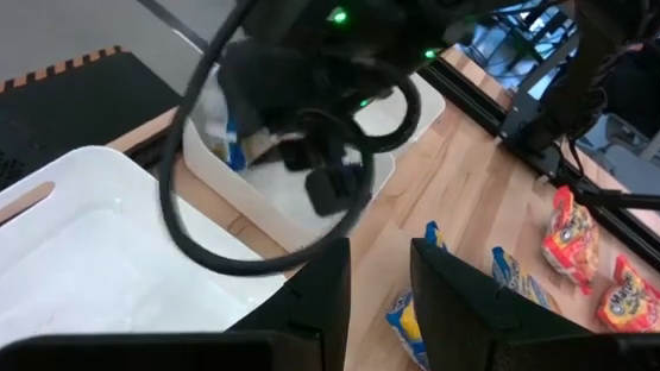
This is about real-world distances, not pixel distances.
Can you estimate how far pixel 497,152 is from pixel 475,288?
67.2 cm
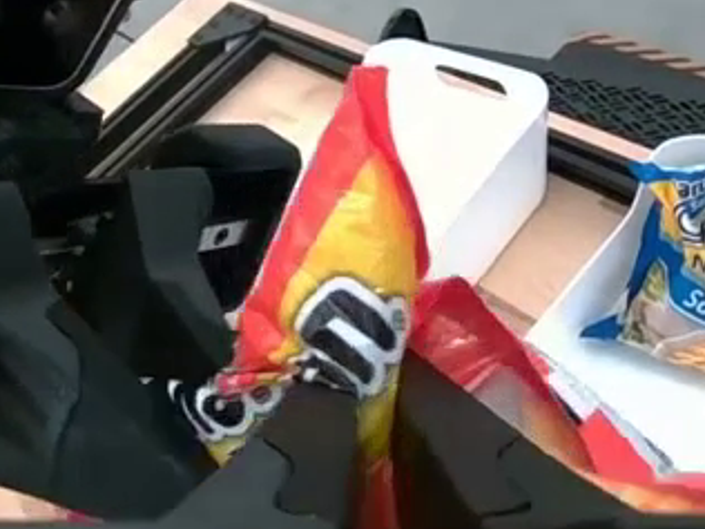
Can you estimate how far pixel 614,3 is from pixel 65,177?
187.1 cm
